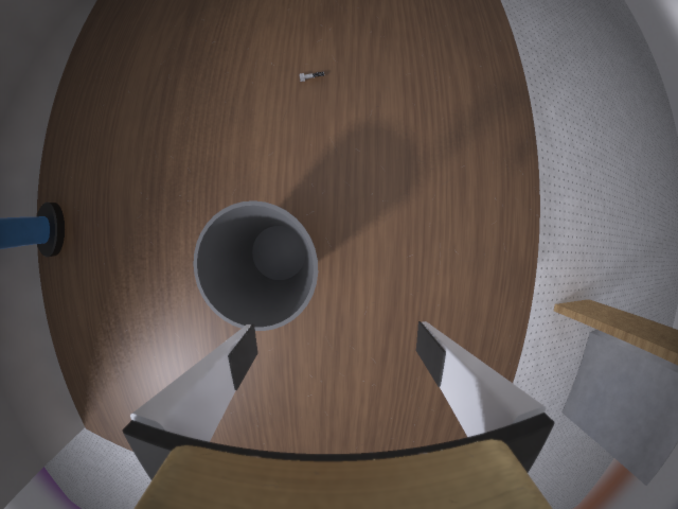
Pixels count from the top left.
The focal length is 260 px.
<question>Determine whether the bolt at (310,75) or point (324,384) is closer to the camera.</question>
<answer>bolt at (310,75)</answer>
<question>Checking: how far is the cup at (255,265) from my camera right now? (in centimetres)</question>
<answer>27.1</answer>
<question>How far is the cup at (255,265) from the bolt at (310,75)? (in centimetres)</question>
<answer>22.0</answer>
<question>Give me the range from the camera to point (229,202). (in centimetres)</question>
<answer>26.7</answer>
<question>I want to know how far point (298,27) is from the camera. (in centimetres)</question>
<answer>24.5</answer>
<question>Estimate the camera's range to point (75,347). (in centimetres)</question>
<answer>27.5</answer>
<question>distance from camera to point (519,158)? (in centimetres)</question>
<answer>27.5</answer>
